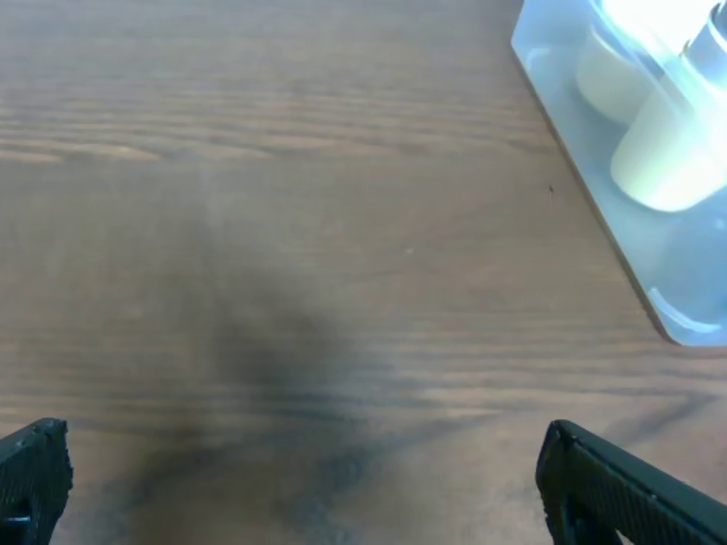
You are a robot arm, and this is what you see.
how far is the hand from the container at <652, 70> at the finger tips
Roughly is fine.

Approx. 0.29 meters.

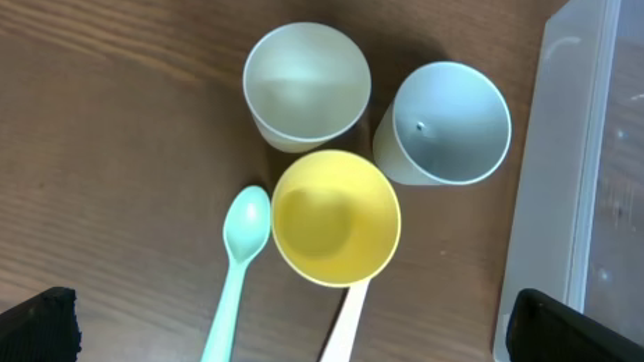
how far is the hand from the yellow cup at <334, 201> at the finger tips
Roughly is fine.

Approx. 0.24 meters.

